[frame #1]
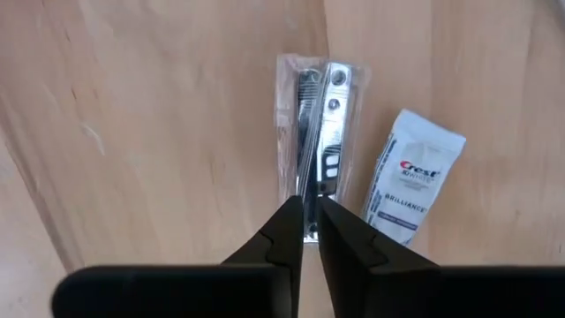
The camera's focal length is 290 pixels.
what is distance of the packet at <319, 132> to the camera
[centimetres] around 12.4cm
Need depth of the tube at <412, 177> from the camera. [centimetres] around 12.8cm
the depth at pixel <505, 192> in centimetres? around 15.2cm
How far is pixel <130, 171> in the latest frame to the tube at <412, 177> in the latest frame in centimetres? around 12.4cm
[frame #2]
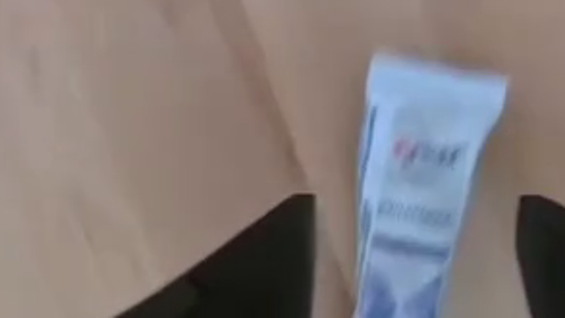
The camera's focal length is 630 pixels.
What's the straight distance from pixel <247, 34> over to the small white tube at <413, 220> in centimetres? around 6.5cm
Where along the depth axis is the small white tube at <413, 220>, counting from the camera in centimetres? around 15.7cm
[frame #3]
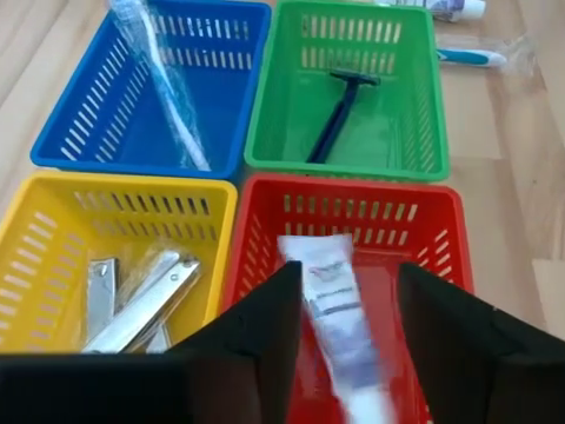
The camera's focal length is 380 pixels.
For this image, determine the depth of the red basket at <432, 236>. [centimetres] around 20.3cm
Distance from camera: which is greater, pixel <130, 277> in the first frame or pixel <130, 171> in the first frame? pixel <130, 171> in the first frame
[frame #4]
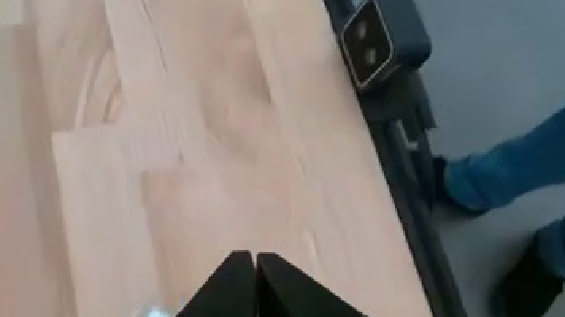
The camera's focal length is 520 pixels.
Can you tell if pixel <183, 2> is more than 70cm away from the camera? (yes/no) no
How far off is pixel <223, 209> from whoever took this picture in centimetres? around 29.9cm
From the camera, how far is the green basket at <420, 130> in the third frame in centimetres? around 24.2cm
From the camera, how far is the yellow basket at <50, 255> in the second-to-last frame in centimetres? around 21.9cm
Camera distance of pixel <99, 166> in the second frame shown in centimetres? around 17.2cm
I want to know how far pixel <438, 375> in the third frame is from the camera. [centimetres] around 7.7cm
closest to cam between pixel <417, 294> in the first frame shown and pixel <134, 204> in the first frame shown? pixel <417, 294> in the first frame shown
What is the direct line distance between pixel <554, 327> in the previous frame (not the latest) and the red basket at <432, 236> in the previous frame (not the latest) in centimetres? around 9.6cm
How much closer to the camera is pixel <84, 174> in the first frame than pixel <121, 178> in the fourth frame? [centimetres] 16.9cm
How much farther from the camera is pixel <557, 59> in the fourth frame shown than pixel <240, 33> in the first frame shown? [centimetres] 118.1cm
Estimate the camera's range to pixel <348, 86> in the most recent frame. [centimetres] around 35.2cm
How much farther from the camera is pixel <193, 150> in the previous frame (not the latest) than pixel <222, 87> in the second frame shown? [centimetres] 9.1cm
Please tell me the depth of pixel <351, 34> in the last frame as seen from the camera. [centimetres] around 33.8cm
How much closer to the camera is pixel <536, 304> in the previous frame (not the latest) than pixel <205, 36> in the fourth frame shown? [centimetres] 12.3cm
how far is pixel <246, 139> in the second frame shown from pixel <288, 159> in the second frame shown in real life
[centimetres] around 1.2cm
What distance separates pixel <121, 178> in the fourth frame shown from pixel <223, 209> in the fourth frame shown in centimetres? around 6.2cm
